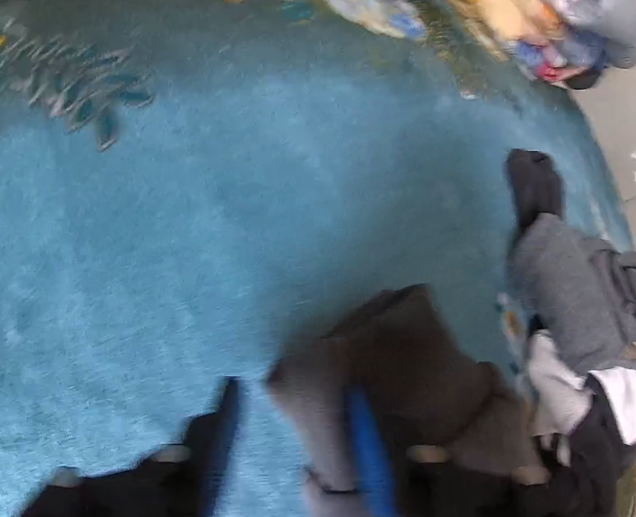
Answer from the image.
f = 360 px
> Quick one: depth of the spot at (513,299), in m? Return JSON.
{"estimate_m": 0.283}
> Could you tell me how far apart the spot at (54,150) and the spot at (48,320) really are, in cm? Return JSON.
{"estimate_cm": 7.7}
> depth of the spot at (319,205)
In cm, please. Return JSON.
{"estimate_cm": 19.4}
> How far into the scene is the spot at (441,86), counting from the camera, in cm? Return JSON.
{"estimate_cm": 34.0}
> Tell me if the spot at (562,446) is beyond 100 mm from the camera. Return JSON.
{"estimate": true}
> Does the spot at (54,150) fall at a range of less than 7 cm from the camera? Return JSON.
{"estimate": false}
